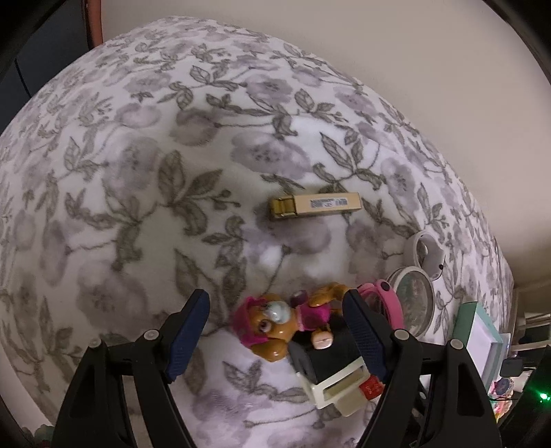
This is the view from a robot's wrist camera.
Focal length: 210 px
Less than 300 mm from the camera: is that where the spot at 410,270 is?
[A] No
[B] Yes
B

The spot at 355,265 closer than the spot at 229,265?
[A] Yes
[B] No
B

What is the depth value of the spot at 391,399?
[A] 181 mm
[B] 41 mm
[C] 86 mm
B

the spot at 417,216 or the spot at 107,168 nearer to camera
[A] the spot at 417,216
[B] the spot at 107,168
B

Depth of the spot at 422,289 from the viewer?
[A] 683 mm
[B] 329 mm
[C] 159 mm
[D] 1416 mm
C

How far is the spot at 229,265 to the spot at 355,265?
[A] 239 mm
[B] 50 mm
[C] 23 mm
[D] 109 mm
D

